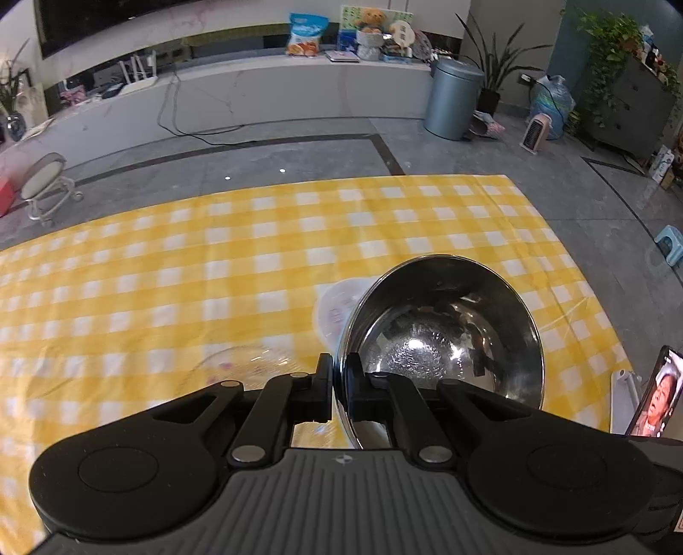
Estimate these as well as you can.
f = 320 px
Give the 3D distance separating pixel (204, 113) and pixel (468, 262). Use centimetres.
155.6 centimetres.
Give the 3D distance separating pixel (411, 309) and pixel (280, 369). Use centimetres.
16.2 centimetres.
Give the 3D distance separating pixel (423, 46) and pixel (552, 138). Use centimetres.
110.2 centimetres.
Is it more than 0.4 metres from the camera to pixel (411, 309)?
No.
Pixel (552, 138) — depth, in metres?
1.681 metres.
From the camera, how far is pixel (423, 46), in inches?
53.1 inches.
